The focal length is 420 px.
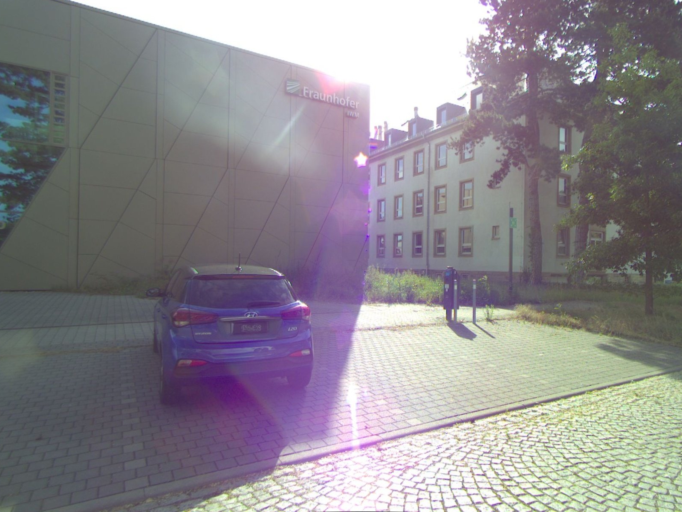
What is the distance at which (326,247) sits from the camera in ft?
66.2

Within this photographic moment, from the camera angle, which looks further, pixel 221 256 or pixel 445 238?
pixel 445 238

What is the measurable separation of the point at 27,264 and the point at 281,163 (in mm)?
10013

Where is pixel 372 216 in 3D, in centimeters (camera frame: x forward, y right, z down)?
(4294, 330, -383)

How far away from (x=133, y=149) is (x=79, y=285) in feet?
17.1

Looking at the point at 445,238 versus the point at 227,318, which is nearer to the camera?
the point at 227,318

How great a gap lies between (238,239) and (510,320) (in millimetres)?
11811

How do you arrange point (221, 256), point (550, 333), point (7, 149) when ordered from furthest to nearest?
point (7, 149) → point (221, 256) → point (550, 333)

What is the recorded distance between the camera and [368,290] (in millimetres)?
15296

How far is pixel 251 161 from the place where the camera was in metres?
18.6

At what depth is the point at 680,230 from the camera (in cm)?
963

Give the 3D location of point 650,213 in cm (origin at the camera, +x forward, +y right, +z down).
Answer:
(1049, 806, -106)

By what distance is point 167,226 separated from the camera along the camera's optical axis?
17025 millimetres

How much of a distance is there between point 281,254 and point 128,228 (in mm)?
6144

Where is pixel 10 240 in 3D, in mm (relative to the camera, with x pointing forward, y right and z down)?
(14751, -11049, -478)

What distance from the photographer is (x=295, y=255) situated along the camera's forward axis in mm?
19506

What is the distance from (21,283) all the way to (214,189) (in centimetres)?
720

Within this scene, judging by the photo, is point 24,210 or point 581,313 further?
point 24,210

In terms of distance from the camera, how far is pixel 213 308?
15.0 ft

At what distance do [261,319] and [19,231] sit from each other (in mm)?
14213

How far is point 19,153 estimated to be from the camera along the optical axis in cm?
3347

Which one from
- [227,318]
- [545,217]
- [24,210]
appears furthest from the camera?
[545,217]

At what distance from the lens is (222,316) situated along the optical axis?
178 inches
